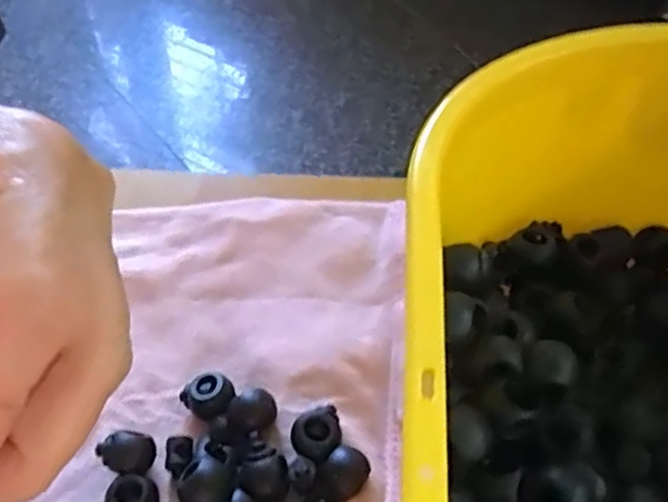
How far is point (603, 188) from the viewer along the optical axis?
230mm

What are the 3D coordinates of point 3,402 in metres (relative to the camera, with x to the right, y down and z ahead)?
(-0.066, 0.030, 0.137)

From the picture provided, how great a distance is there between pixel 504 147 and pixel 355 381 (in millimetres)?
90

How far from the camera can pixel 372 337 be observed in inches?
9.65

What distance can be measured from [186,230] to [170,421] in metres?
0.08

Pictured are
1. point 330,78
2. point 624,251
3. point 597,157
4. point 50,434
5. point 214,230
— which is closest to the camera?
point 50,434

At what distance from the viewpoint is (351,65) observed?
4.074ft

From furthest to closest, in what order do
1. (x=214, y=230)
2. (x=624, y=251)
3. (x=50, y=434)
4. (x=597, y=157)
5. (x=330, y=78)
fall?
(x=330, y=78)
(x=214, y=230)
(x=624, y=251)
(x=597, y=157)
(x=50, y=434)

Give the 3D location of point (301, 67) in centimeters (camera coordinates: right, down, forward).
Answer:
(-5.9, -33.0, 124.7)

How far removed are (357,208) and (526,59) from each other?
10.9 cm

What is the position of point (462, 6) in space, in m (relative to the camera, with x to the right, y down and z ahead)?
(0.237, -0.451, 1.285)

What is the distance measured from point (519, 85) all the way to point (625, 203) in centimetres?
7.0

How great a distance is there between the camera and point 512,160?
8.48 inches

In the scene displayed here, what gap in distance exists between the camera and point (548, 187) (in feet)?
0.74

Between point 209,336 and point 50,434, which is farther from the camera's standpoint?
point 209,336

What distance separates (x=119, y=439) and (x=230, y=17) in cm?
124.5

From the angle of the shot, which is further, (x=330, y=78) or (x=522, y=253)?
(x=330, y=78)

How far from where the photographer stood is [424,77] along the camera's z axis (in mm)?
1217

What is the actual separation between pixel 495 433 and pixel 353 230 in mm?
125

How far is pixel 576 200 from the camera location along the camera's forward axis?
0.761 ft

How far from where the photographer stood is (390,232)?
271 mm

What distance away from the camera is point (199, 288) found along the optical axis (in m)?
0.26

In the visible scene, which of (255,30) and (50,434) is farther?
(255,30)
